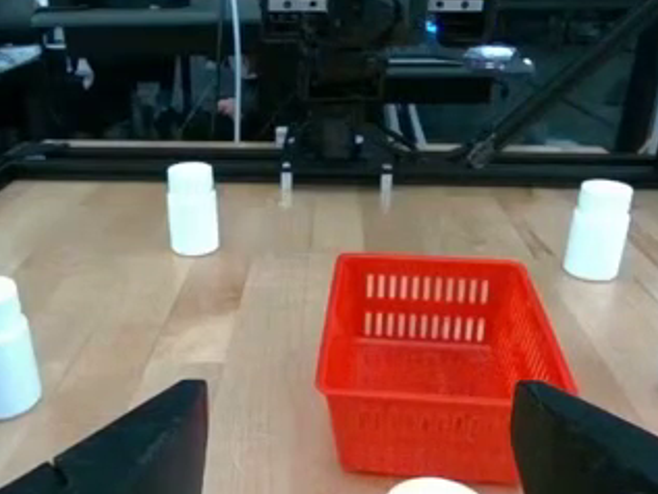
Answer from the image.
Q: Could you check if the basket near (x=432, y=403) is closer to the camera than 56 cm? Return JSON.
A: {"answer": true}
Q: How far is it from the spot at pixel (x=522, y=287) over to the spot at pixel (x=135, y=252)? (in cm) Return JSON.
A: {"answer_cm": 31.6}
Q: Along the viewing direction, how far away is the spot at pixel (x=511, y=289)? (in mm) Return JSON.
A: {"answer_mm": 423}
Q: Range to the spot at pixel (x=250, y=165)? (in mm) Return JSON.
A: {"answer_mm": 752}
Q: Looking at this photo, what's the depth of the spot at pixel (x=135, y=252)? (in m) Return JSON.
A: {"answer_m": 0.558}
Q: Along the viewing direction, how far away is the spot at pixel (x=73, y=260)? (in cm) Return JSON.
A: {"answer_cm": 54.0}
